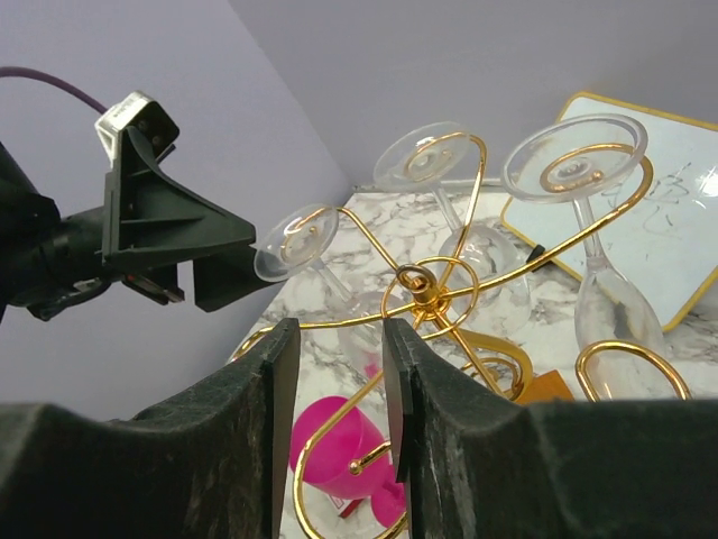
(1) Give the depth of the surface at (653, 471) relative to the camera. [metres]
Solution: 0.031 m
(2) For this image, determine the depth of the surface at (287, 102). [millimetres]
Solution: 921 mm
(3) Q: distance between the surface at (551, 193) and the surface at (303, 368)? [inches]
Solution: 22.3 in
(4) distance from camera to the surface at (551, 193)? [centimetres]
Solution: 22.6 cm
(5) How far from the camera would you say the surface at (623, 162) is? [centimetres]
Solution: 20.7 cm
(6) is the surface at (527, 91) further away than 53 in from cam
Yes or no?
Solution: no
